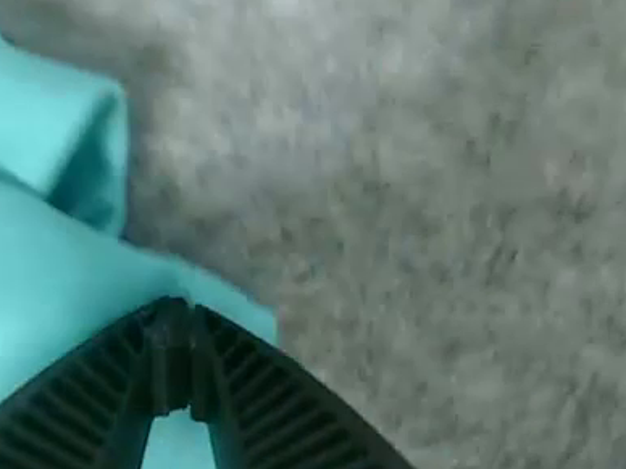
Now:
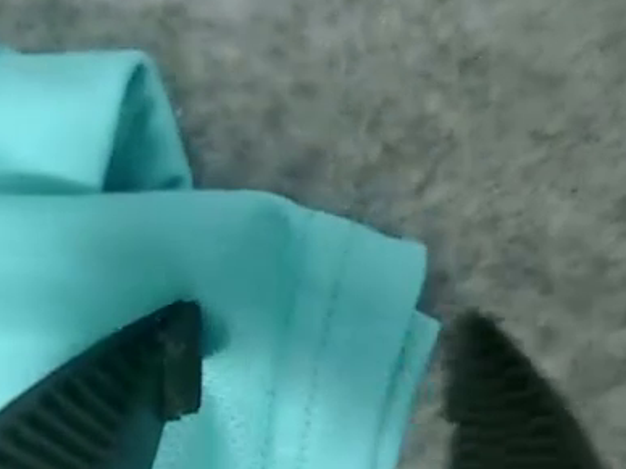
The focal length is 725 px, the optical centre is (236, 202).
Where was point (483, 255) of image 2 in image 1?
[333, 352]
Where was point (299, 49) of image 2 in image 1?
[244, 126]
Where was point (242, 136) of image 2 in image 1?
[171, 180]
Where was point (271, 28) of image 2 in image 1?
[229, 100]
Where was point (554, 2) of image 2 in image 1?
[449, 166]
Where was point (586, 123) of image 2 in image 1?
[443, 269]
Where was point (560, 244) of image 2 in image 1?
[393, 362]
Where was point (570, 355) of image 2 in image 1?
hidden
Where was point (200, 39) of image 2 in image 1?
[167, 86]
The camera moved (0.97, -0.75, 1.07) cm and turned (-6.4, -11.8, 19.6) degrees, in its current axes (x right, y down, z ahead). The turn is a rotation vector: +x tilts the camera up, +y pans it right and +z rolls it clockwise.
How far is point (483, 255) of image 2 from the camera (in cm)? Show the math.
Match in image 1: (333, 352)
Lens distortion: small
With the camera's turn undone = (333, 352) rotated by (6.4, 11.8, -19.6) degrees = (520, 208)
Shift in y = 208 - 255 = -47 px
Pixels from centre = 208 - 202 = 6 px
Depth = (focal length * move down - pixels from centre * move ahead) / shift = (725 * (-0.75) - 6 * 1.07) / (-47) = (-543.75 - 6.42) / (-47) = -550.17 / (-47) = 11.7 cm
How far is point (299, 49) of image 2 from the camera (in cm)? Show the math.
Match in image 1: (244, 126)
Lens distortion: small
With the camera's turn undone = (244, 126) rotated by (6.4, 11.8, -19.6) degrees = (353, 18)
Shift in x = 353 - 299 = 54 px
Pixels from centre = 353 - 236 = 117 px
Depth = (focal length * move right - pixels from centre * move ahead) / shift = (725 * 0.97 - 117 * 1.07) / 54 = (703.25 - 125.19) / 54 = 578.06 / 54 = 10.7 cm
